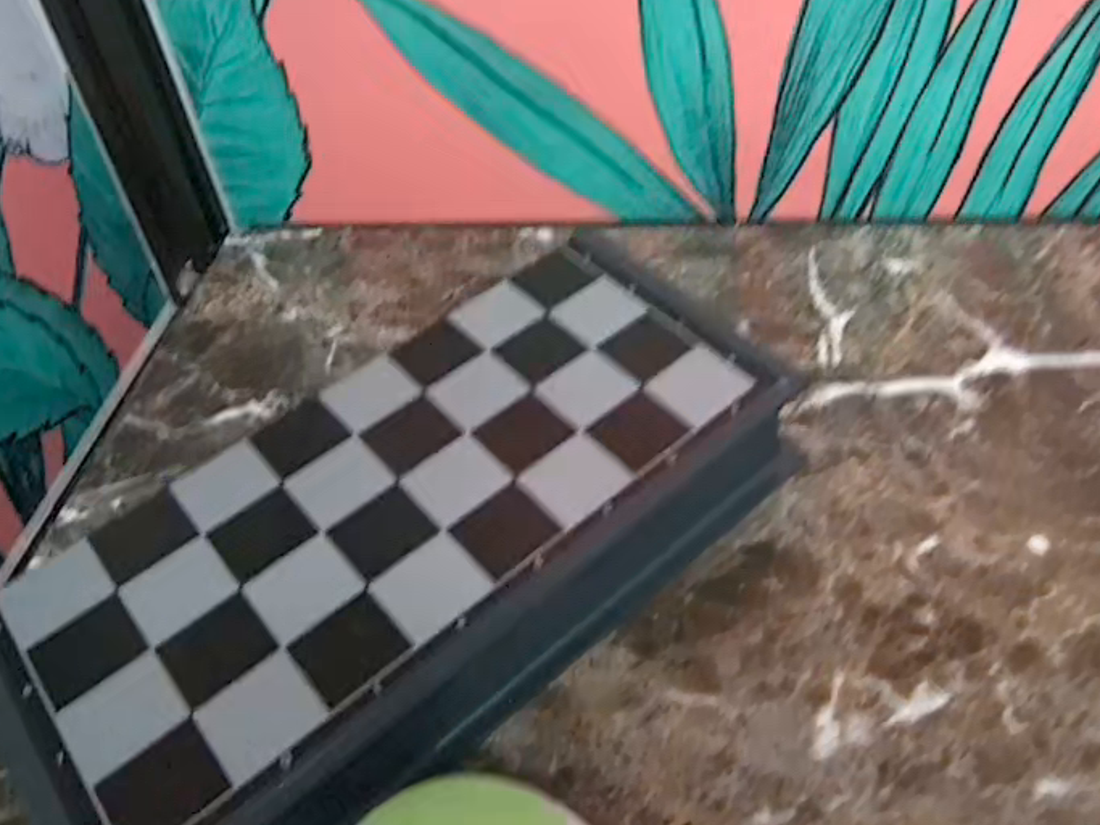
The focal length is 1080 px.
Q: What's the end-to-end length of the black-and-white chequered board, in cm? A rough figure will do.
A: 22 centimeters.
